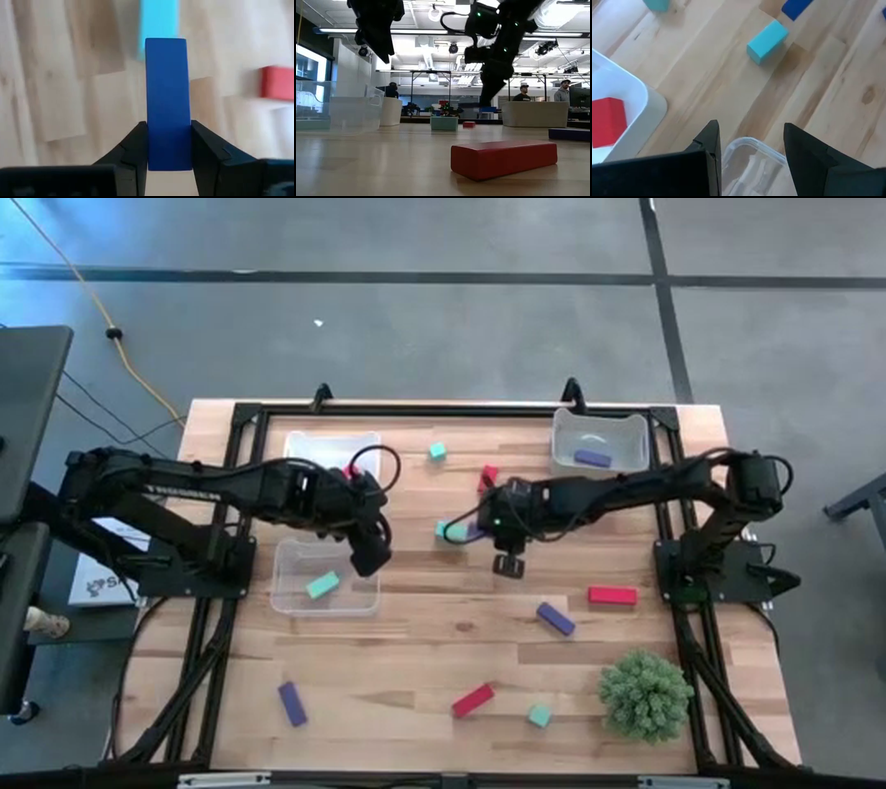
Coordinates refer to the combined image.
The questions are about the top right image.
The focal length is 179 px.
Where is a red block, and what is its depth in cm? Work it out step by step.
Location: (606, 112)
Opposite edges: (604, 97), (611, 145)
Size in the image = sqrt((611 - 604)**2 + (145 - 97)**2) = 49 px
Real size ~ 6.2 cm
Distance from the camera = focal length * real size / size in the image = 179 * 6.2 / 49 = 22.6 cm
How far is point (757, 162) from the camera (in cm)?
26.0
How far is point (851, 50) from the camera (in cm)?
29.8
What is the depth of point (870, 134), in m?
0.278
